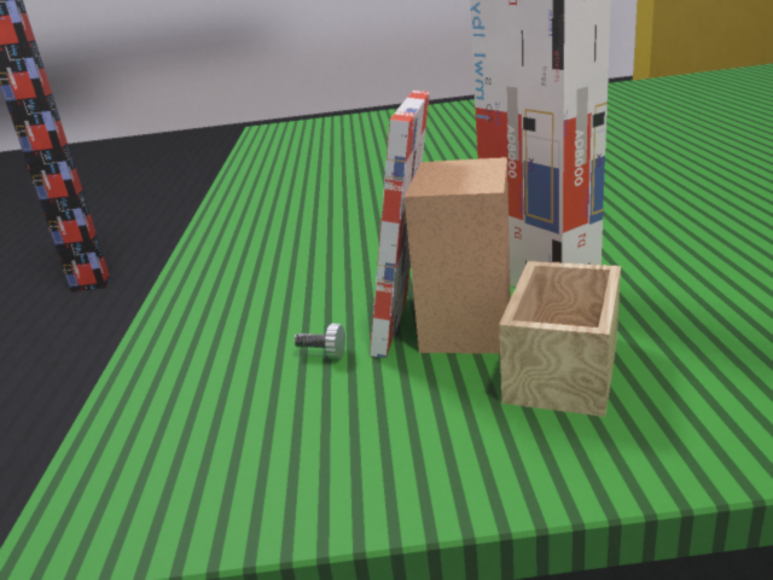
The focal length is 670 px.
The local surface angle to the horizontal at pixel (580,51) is 90°.
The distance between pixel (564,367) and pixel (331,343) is 15.7 cm.
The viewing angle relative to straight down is 64°.
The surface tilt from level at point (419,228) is 90°.
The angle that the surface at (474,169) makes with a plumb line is 90°.
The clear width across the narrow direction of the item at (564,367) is 4.7 cm.
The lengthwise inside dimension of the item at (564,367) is 7.6 cm.
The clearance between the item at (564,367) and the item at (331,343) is 11.7 cm.
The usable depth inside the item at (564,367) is 4.8 cm.
